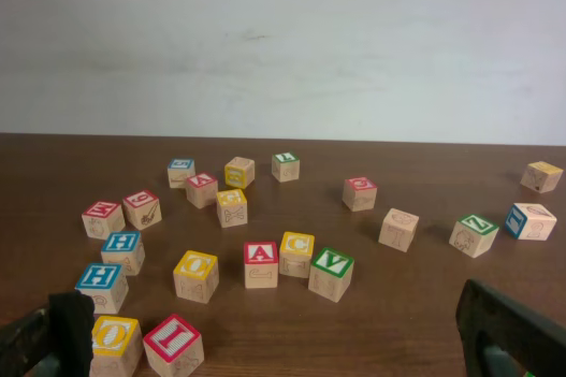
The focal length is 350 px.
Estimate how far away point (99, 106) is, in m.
0.60
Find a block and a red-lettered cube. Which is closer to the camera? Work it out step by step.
Block: at (196, 271), depth ≈ 29.9 cm
Red-lettered cube: at (103, 216), depth ≈ 36.5 cm
Comparison: 29.9 < 36.5
Closer to the camera: block
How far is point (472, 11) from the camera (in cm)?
51.3
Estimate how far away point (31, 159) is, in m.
0.55
